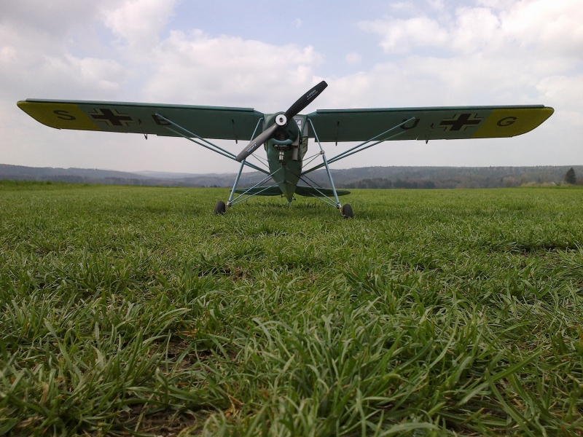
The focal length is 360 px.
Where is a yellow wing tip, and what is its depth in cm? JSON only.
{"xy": [58, 115], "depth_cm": 153.7}
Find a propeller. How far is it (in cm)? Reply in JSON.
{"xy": [282, 120], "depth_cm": 126.1}
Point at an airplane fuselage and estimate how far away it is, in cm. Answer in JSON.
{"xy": [287, 154], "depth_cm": 134.6}
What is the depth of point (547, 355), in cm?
45.6
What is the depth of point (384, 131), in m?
1.611
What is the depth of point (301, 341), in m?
0.442
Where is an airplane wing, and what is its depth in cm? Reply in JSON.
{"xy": [143, 116], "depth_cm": 150.8}
